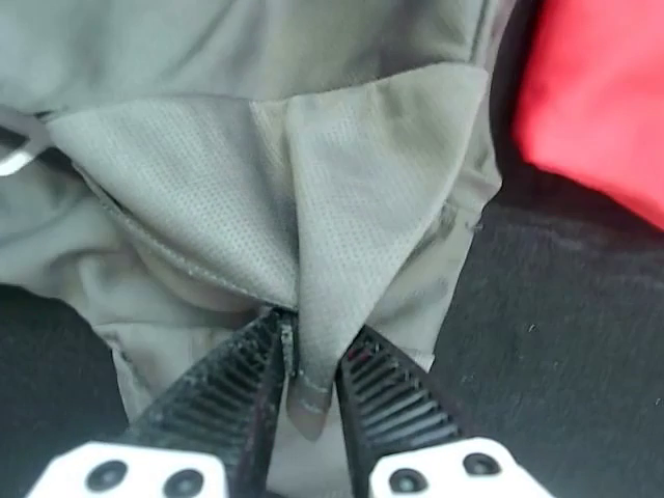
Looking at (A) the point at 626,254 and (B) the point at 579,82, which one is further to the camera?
(A) the point at 626,254

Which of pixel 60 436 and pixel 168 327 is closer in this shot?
pixel 168 327

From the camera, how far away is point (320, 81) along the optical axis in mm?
161

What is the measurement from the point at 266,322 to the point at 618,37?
15.3 centimetres

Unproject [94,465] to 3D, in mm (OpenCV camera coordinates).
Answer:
(-39, 37, 79)

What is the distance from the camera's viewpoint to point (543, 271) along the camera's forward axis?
0.686ft

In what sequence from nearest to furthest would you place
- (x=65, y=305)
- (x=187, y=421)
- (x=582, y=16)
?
(x=187, y=421) → (x=582, y=16) → (x=65, y=305)

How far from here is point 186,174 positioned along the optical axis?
0.467 ft

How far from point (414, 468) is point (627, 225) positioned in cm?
17.8

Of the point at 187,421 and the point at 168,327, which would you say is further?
the point at 168,327

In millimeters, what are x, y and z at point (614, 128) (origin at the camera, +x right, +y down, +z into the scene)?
(102, -41, 168)

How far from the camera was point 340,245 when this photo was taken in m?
0.132

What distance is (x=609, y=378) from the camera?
0.219 metres

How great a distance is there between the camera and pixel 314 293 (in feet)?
0.425

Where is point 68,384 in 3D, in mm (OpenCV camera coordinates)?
(-115, 63, 211)

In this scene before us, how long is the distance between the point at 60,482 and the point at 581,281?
20.7 centimetres

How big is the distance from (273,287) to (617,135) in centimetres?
13.3

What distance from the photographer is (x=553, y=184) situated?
20.3 cm

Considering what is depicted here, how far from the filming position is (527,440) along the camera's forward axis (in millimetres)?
222

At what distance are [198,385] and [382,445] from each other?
0.137 feet

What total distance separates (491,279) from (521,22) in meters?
0.107

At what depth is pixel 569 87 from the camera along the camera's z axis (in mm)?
164

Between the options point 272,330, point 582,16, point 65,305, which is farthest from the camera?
point 65,305
